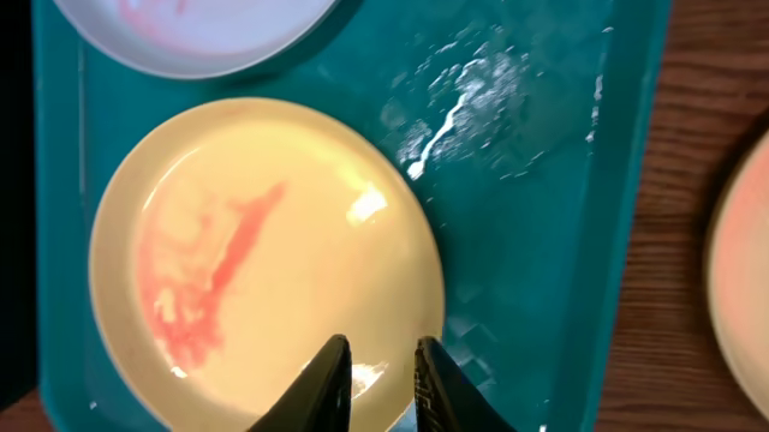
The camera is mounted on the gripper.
**Could you tell me the side and height adjustment to line the gripper up with the tray seen at (493, 89)?**
Just 5.1 cm right and 4.9 cm up.

**Say whether the pale plate seen at (738, 251) is left of the gripper. Yes or no?**
no

**Where does the yellow plate seen at (262, 244) sit, left or right, with respect to the gripper?**
Going by the photo, left.

**The yellow plate seen at (262, 244): how far in front of the fingers, along the direction the hand points?**
Estimated 11.0 cm.

**Measured only along the gripper's pointing direction, how far away from the fingertips is the tray seen at (493, 89)?**
Around 11.6 cm to go.

**Estimate the camera's range to the pale plate seen at (738, 251).**
It's about 15.6 cm away.

